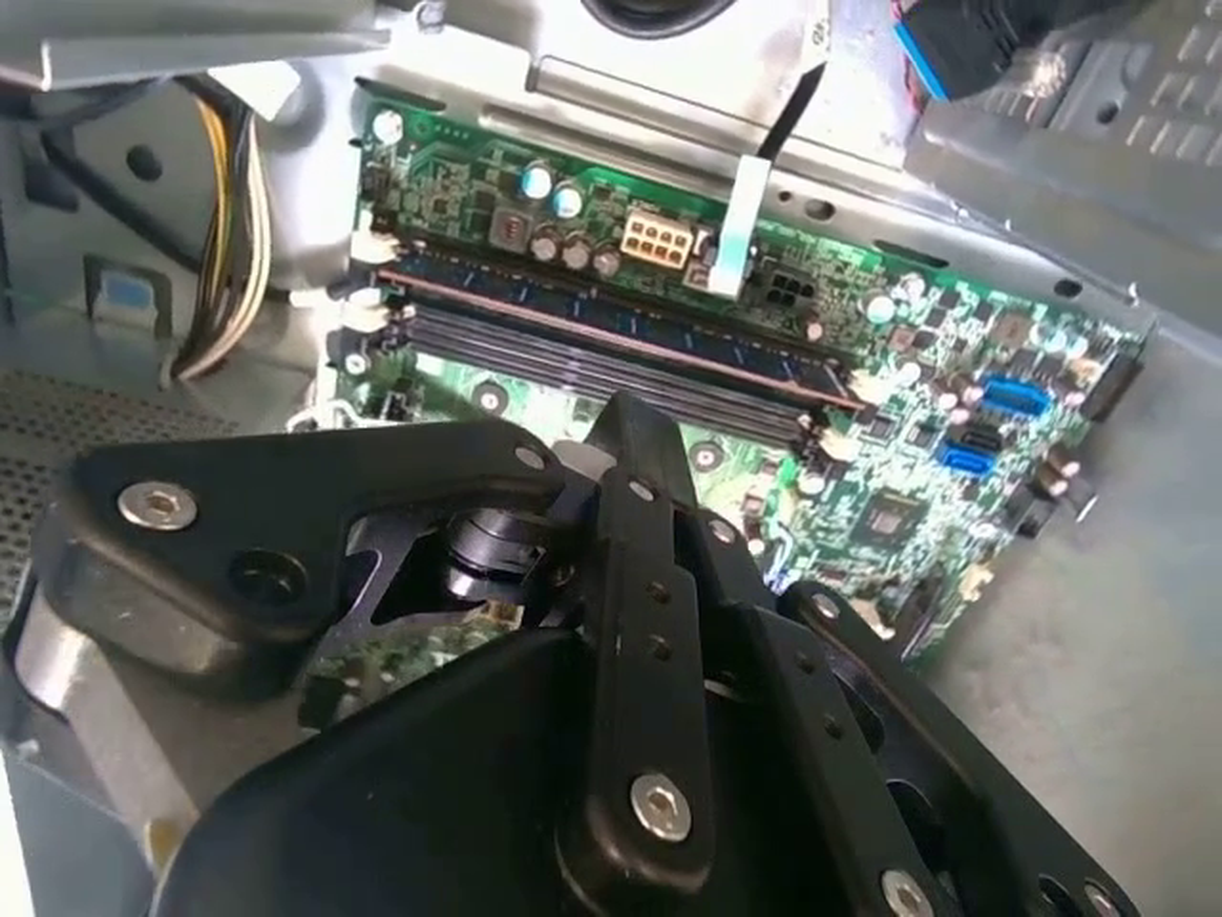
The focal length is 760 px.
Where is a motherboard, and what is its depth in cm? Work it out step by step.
Position in the image: (884, 411)
Edges: (378, 263), (1085, 513)
Size in the image = √((1085 − 378)² + (513 − 263)²) = 750 px
True size ≈ 23.5 cm
Distance = focal length × true size / size in the image = 760 × 23.5 / 750 = 23.8 cm
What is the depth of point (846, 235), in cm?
22.7
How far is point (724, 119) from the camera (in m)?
0.217
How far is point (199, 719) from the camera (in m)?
0.064
